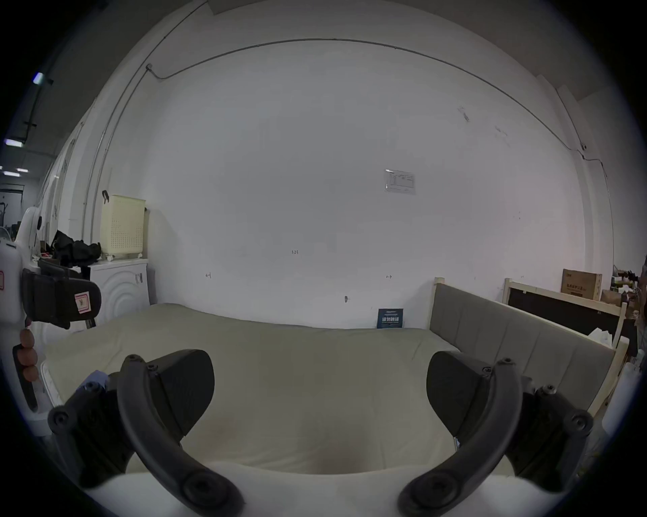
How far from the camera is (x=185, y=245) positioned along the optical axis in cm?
121.0

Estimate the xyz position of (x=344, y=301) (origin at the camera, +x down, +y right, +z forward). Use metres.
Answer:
(0.268, 0.135, 1.192)

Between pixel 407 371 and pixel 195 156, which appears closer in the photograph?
pixel 407 371

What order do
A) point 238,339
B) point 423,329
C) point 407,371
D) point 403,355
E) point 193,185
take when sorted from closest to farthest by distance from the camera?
point 407,371 < point 403,355 < point 238,339 < point 423,329 < point 193,185

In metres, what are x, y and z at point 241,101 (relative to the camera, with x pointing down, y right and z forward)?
(-1.300, -0.675, 1.132)

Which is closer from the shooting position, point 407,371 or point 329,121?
point 407,371

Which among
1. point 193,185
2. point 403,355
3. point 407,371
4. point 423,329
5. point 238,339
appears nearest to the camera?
point 407,371

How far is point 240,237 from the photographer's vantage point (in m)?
1.193

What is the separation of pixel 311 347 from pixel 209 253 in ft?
3.090

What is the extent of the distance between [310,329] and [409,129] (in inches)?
61.14

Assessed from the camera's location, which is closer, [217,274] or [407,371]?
[407,371]

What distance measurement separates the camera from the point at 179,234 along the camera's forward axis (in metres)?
1.207

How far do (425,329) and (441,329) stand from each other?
9.88 inches

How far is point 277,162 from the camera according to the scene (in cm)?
116.2

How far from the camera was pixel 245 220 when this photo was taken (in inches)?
46.75

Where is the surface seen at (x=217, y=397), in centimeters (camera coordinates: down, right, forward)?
(44.5, -34.1, 45.0)

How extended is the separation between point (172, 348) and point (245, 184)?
107.7 cm

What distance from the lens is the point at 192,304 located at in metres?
1.225

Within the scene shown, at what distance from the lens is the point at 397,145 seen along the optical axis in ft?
3.686

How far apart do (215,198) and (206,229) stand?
22.9 cm

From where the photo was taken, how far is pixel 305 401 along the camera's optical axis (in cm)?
50.5

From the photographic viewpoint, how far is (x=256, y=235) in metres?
1.190

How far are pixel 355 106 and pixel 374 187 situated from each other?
0.681m
